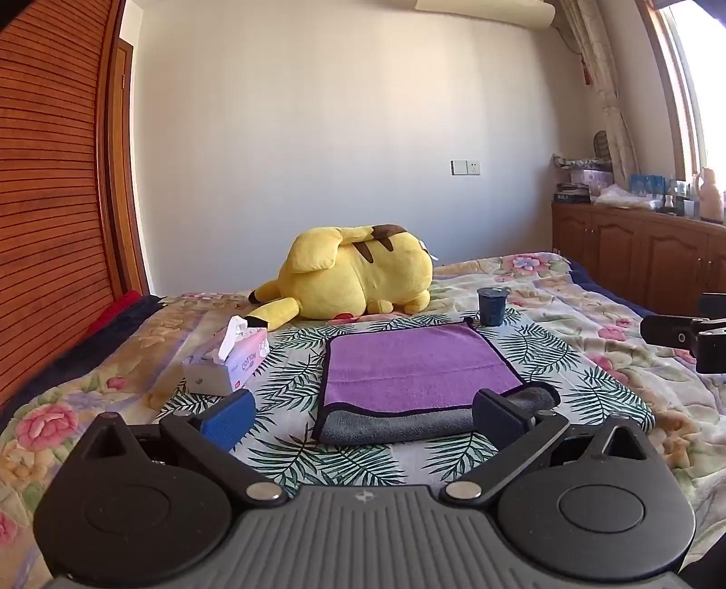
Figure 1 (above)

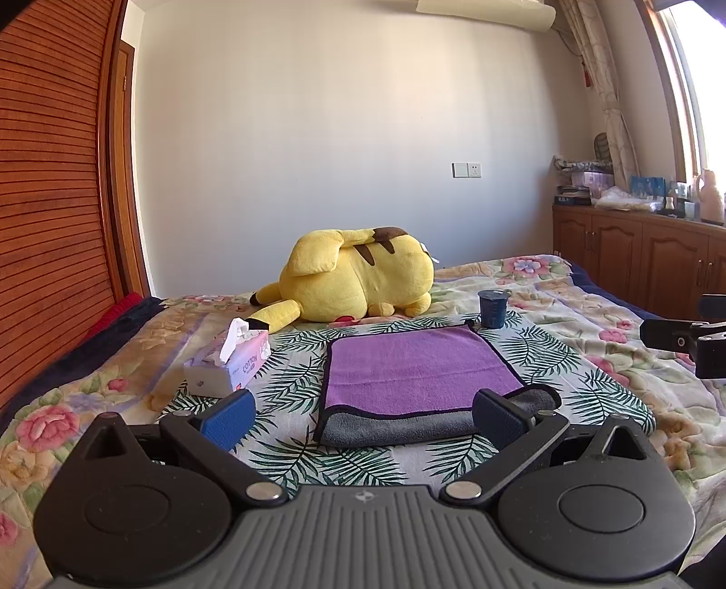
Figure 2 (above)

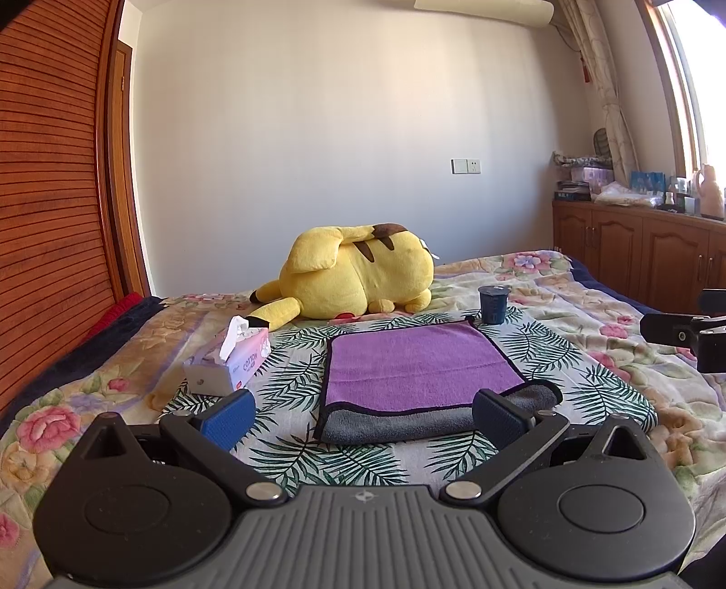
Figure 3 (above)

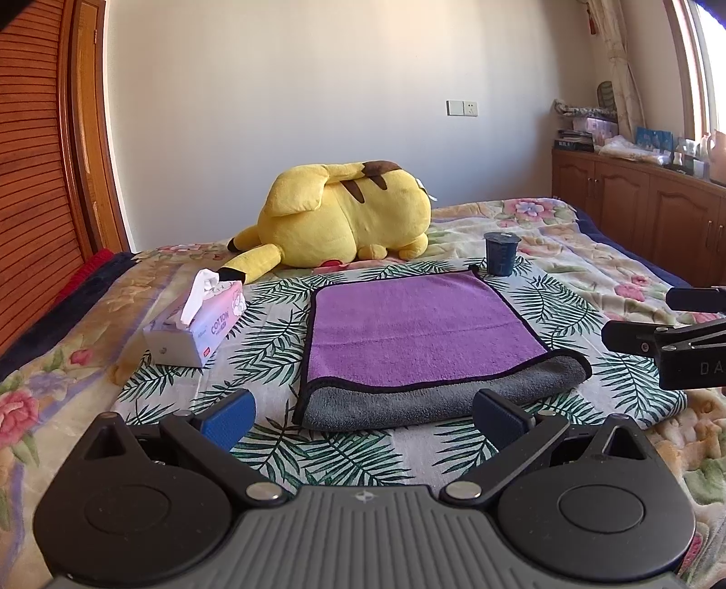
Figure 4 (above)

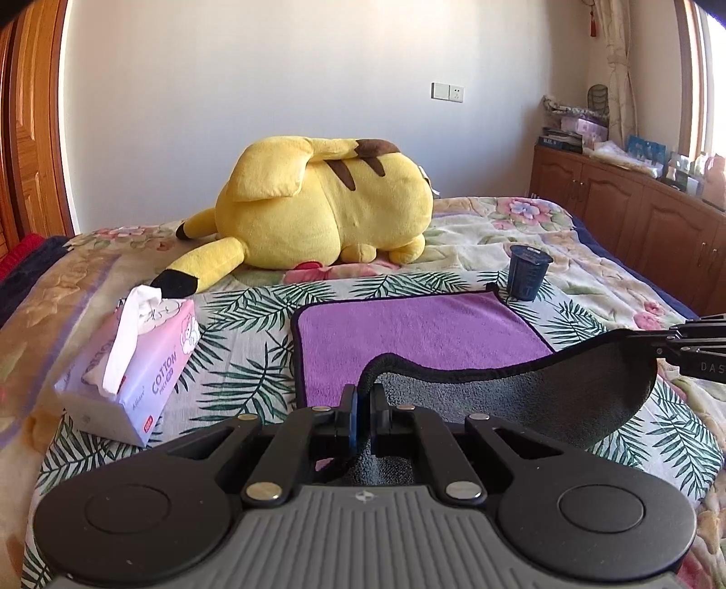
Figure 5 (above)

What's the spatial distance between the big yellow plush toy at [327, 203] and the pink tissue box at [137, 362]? ~383 mm
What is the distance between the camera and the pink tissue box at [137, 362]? ~219 mm
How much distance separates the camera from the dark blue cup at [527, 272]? ~425 mm
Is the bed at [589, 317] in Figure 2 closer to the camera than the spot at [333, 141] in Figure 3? yes
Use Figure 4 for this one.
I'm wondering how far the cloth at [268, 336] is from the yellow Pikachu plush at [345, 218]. ~339 mm
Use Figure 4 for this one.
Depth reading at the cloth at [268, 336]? ~434 mm
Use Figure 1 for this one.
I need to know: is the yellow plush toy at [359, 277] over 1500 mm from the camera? no
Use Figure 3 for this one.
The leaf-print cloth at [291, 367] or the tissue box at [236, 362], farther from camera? the leaf-print cloth
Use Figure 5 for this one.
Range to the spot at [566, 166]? ~1343 mm
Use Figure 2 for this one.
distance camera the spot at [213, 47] ~1302 mm
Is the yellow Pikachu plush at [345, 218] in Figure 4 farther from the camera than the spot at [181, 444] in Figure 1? yes
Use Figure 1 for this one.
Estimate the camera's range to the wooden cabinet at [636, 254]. ~1123 mm
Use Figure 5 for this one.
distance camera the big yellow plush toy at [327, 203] ~514 mm
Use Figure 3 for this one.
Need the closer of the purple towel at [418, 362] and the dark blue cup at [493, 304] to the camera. the purple towel
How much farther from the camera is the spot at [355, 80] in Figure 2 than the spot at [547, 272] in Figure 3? 483 mm
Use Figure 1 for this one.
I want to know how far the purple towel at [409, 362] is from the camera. ~513 mm
